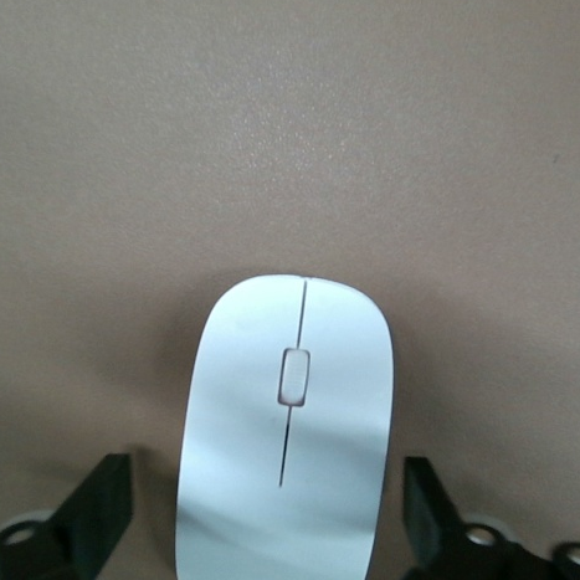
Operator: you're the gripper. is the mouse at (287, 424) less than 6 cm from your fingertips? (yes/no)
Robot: yes
